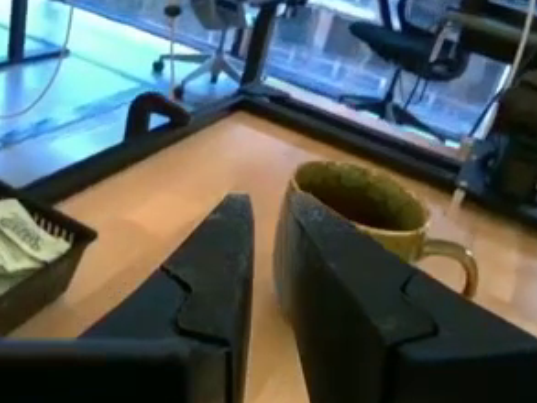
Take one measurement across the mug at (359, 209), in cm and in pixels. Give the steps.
Actual size ≈ 13.3 cm
Endpoints: (289, 181), (470, 253)
Size in pixels = √((470 − 289)² + (253 − 181)²) = 195 px
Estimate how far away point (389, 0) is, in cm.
331.1
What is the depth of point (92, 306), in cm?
42.8
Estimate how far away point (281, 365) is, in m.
0.41
